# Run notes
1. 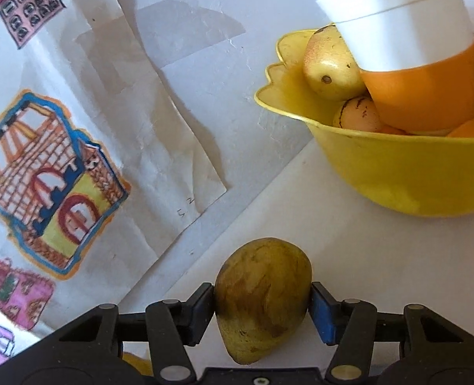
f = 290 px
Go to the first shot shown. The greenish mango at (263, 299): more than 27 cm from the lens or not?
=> no
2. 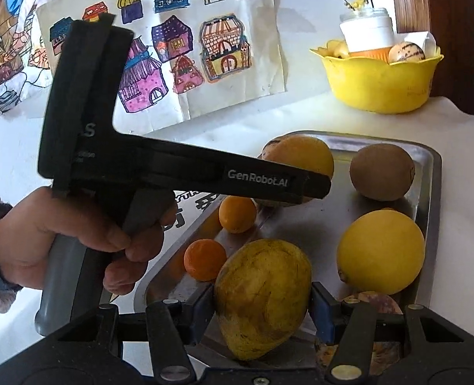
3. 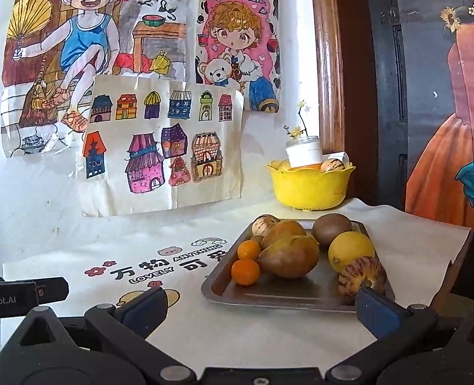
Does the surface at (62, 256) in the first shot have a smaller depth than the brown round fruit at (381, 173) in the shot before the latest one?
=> yes
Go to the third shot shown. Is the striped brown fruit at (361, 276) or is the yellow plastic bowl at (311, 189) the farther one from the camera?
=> the yellow plastic bowl
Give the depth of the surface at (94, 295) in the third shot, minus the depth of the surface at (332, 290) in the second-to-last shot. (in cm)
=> 12 cm
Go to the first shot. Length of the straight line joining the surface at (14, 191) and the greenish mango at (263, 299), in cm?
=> roughly 15 cm
